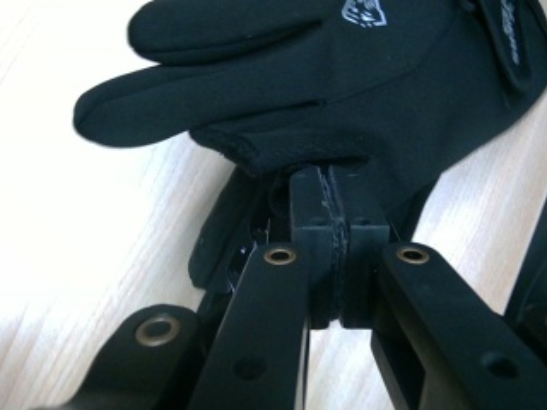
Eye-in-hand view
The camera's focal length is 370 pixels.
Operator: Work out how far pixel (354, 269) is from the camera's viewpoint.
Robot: ~85 millimetres
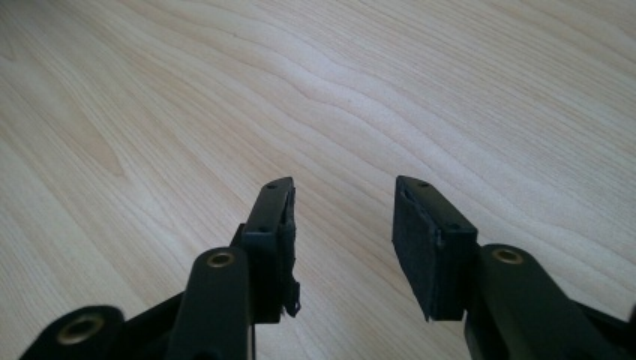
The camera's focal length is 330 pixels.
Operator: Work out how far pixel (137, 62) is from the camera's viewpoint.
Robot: ~220 millimetres
